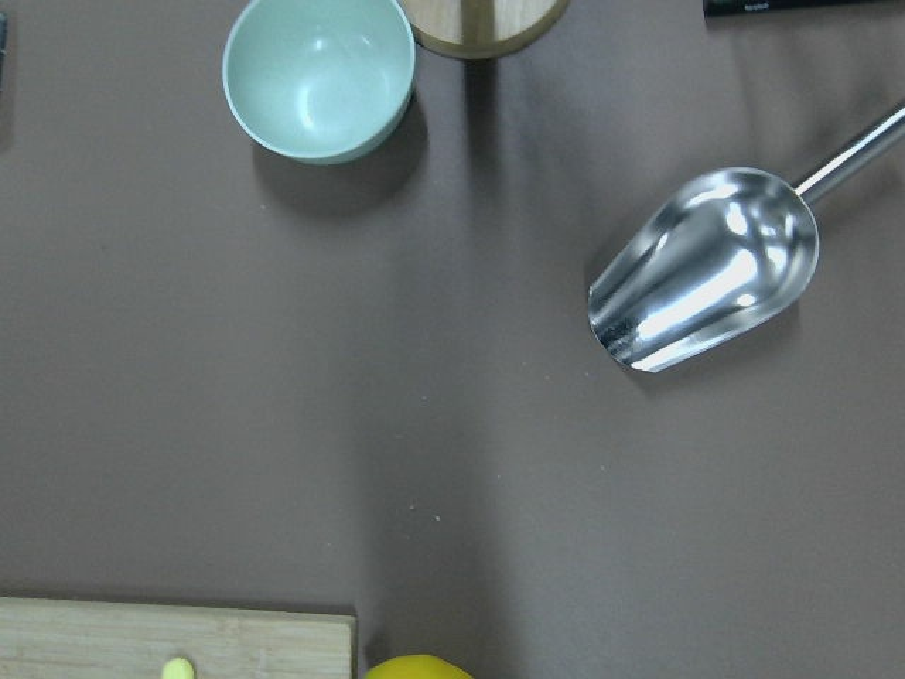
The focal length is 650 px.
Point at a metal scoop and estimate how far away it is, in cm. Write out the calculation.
Position in the image: (724, 258)
Opposite edges: (724, 169), (791, 303)
Apparent size = sqrt((791 - 724)^2 + (303 - 169)^2) = 150 px
True size ≈ 9.4 cm
Distance = focal length * true size / apparent size = 650 * 9.4 / 150 = 40.7 cm
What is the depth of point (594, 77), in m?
0.475
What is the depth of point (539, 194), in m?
0.470
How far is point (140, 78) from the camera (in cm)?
52.3
